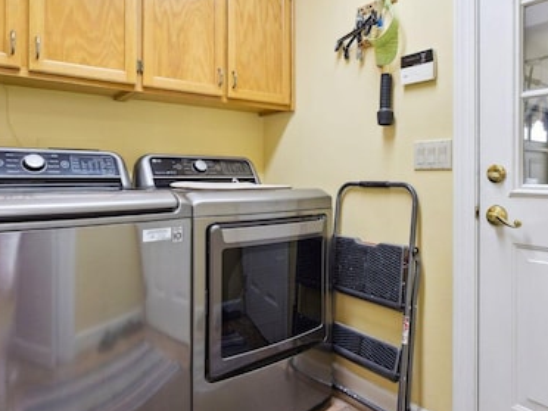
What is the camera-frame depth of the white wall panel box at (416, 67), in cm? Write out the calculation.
Edge pixels: (418, 51), (418, 84)
True size across the view ≈ 13.5 cm
Apparent size = 84 − 51 = 33 px
Focal length ≈ 390 px
Distance from the camera = focal length × true size ÷ apparent size = 390 × 13.5 ÷ 33 = 159.5 cm
